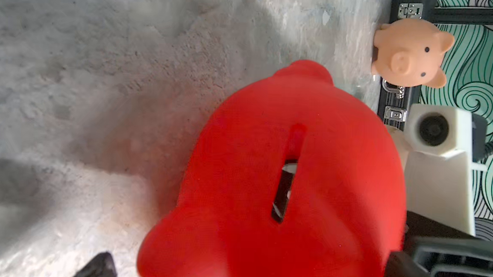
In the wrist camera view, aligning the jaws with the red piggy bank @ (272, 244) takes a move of 0.8 cm right and 0.9 cm up.
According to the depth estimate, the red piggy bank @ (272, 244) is 9.1 cm from the camera.
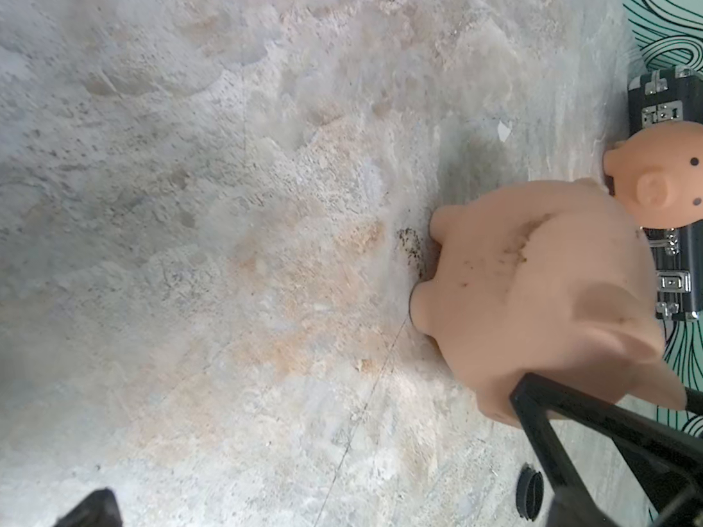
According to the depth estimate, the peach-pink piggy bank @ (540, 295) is 19.0 cm from the camera.
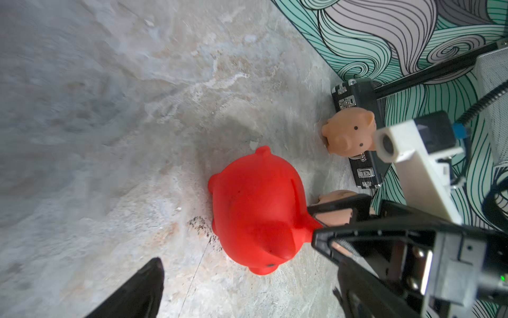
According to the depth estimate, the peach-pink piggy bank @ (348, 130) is 38.9 cm from the camera.
